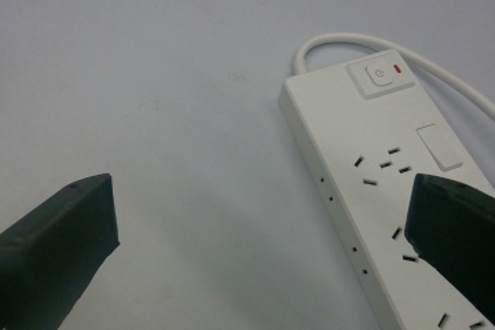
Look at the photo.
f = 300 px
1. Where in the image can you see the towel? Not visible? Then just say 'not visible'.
not visible
2. Give the pixel coordinates of the white power strip. Not visible? Then just say 'not visible'.
(381,179)
3. At what distance from the camera does the square white push button appear? Use centimeters. Roughly is fine. Not visible? Then just say 'not visible'.
19 centimeters
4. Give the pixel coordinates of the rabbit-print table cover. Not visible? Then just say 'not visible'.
not visible
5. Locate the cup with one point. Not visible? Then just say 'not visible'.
not visible
6. Find the blank white rectangular cover and give the pixel. Not visible? Then just say 'not visible'.
(439,146)
7. Where in the image do you see the small red indicator, and how far from the camera (in centimeters)? Not visible? Then just say 'not visible'.
(396,68), 20 centimeters
